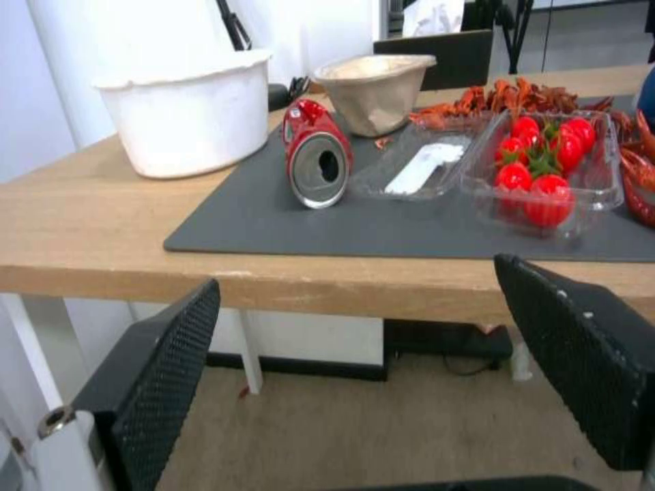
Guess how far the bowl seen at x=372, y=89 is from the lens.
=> ~40.8 centimeters
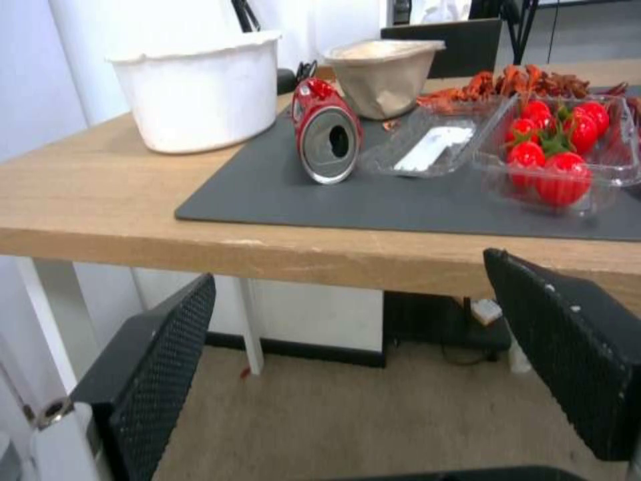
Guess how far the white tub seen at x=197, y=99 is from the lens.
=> ~37.9 centimeters
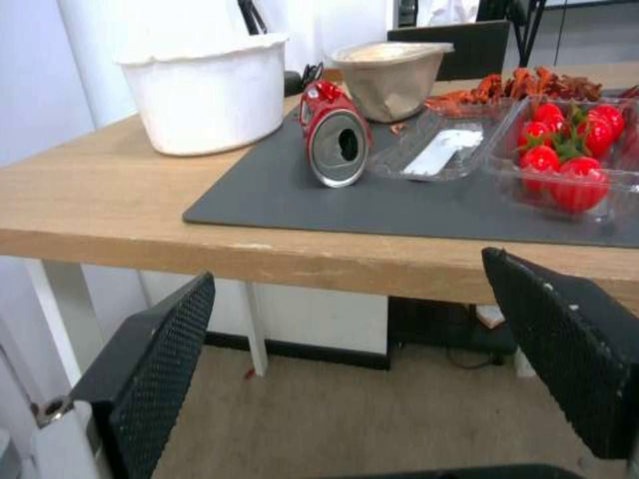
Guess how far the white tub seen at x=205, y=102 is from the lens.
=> ~37.8 centimeters
